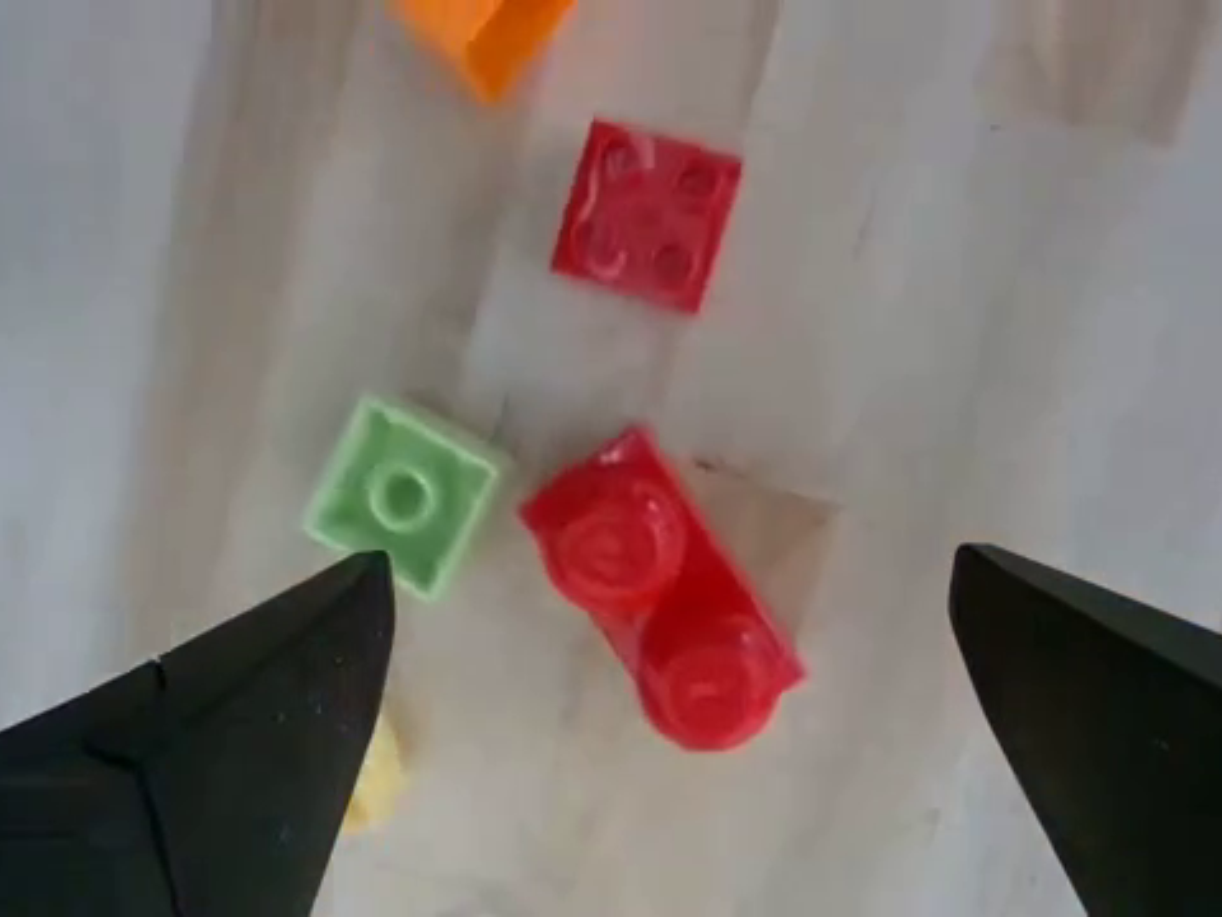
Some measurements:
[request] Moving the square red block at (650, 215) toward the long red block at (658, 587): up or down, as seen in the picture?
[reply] Down
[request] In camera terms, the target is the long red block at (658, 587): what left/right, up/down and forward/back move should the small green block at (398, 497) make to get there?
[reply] Right by 5.3cm, down by 1.6cm and back by 1.6cm
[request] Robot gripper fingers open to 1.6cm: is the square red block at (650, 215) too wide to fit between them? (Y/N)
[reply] Y
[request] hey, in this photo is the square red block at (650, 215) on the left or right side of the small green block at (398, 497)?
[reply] Right
